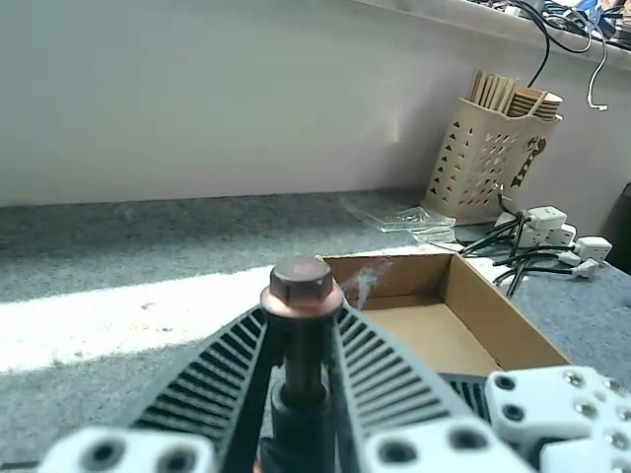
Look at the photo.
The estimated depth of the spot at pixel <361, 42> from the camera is 0.521 metres.
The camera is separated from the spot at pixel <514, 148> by 0.582 metres.
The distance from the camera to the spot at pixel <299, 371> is 0.115 metres.
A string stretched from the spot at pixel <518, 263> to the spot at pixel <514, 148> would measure 0.156 metres.
